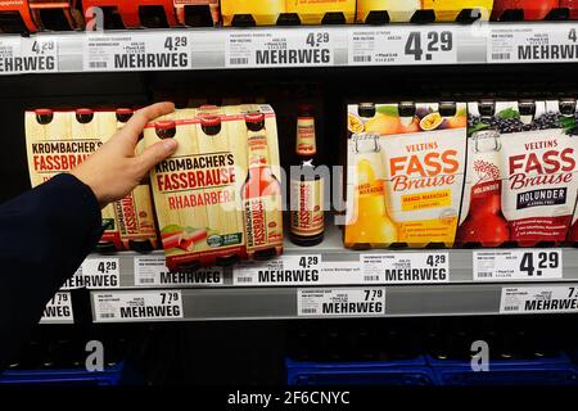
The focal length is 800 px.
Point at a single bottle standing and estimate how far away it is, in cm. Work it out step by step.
Location: (306, 185)
Opposite edges: (306, 104), (307, 245)
Apparent size = √((307 - 306)² + (245 - 104)²) = 141 px
Real size ≈ 24.1 cm
Depth = focal length × real size / apparent size = 800 × 24.1 / 141 = 136.7 cm
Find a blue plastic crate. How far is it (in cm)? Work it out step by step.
Location: (360, 373)
Opposite edges: (288, 373), (432, 373)
Apparent size = 432 - 288 = 144 px
Real size ≈ 27.6 cm
Depth = focal length × real size / apparent size = 800 × 27.6 / 144 = 153.3 cm
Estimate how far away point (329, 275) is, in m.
1.383
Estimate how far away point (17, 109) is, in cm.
184.1
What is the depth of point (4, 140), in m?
1.872
